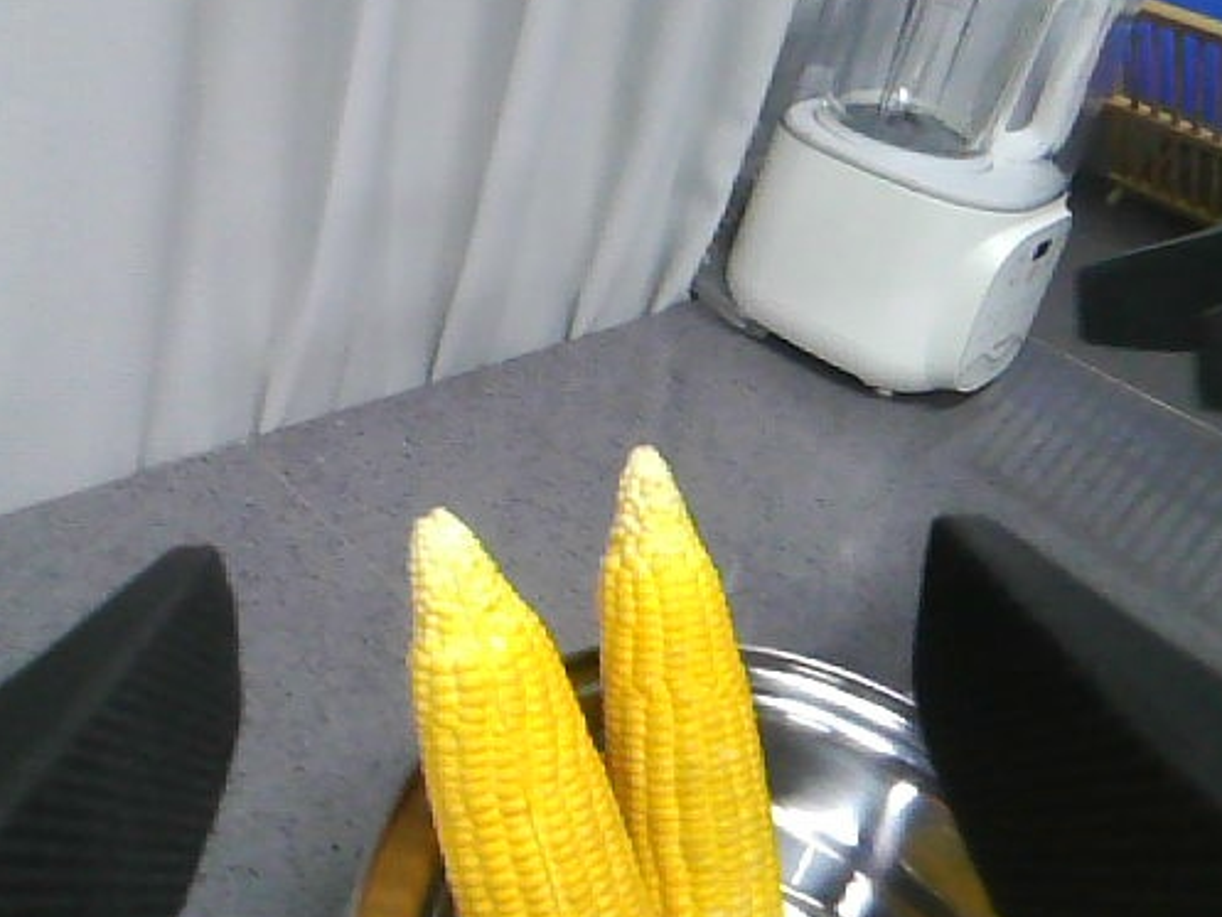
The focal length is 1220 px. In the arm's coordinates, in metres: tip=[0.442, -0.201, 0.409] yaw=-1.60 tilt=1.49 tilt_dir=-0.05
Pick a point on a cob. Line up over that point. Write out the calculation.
Cob: at (684, 755)
Where the gripper would land: below the image
Gap right in the image ~ 0.081 m
Gap up in the image ~ 0.163 m
Image right, in the arm's axes = (cos(yaw), sin(yaw)) = (cos(-1.60), sin(-1.60)) = (-0.029, -1.000)
Image up, in the arm's axes = (-sin(yaw), cos(yaw)) = (1.000, -0.029)
Move = gap right * image right + gap up * image up = 0.081 * (-0.029, -1.000) + 0.163 * (1.000, -0.029) = (0.161, -0.086) m
Goal = tip + move = (0.442, -0.201) + (0.161, -0.086) = (0.603, -0.287) m
Distance to move = sqrt(0.161**2 + (-0.086)**2) = 0.183 m
Lined up before moving (within 0.02 m)? 0.183 >= 0.02, so no
